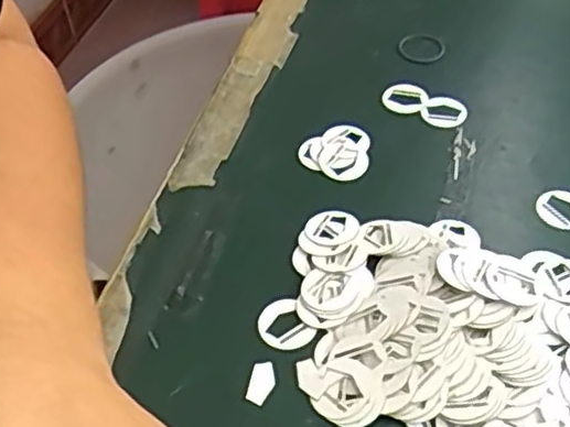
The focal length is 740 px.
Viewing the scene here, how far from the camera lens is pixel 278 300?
233mm

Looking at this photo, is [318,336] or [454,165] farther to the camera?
[454,165]

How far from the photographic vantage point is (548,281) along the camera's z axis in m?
0.235

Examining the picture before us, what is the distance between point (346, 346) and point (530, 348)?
5.3 centimetres

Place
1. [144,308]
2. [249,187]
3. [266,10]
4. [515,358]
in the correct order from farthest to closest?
[266,10]
[249,187]
[144,308]
[515,358]

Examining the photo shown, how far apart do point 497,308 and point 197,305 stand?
93 millimetres

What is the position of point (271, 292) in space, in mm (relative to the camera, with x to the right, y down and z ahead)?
(-4, 25, 237)

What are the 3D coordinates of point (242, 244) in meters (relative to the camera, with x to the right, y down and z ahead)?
(-0.015, 0.011, 0.252)

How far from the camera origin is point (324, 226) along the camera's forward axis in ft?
0.834

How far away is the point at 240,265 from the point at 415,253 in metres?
0.057

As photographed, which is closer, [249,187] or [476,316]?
[476,316]

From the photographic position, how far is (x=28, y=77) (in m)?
0.283

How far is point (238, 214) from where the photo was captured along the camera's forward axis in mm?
264

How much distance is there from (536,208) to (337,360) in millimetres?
97

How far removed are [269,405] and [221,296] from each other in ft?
0.137

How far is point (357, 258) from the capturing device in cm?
24.1

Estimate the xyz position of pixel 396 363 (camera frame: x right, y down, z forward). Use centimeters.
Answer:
(3.2, 4.3, 20.9)

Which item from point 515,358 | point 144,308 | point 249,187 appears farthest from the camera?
point 249,187

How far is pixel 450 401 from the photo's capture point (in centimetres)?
20.3

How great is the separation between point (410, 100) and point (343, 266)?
95 millimetres

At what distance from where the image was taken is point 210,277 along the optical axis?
0.794ft

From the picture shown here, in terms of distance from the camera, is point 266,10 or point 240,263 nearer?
point 240,263

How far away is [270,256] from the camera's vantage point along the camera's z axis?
0.815 feet
